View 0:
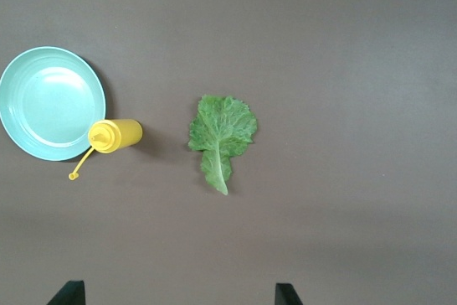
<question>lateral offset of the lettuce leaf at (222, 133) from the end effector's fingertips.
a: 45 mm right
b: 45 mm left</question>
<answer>a: 45 mm right</answer>
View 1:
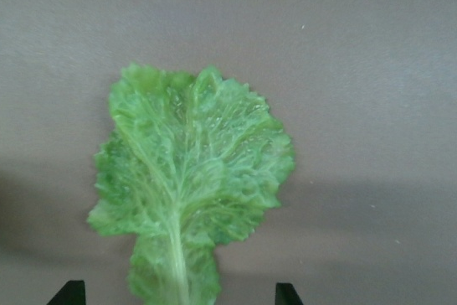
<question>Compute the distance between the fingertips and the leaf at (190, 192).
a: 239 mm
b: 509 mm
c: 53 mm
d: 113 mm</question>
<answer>c: 53 mm</answer>
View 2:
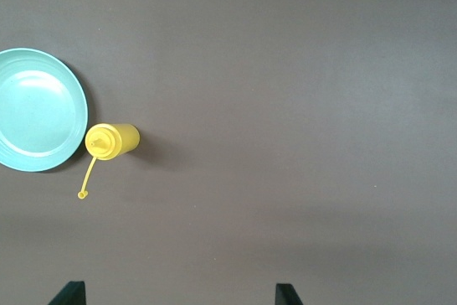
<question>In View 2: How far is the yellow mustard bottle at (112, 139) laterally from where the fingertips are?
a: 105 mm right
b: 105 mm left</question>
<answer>b: 105 mm left</answer>
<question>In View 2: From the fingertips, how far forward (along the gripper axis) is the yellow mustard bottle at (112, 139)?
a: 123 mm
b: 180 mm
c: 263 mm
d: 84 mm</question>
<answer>c: 263 mm</answer>
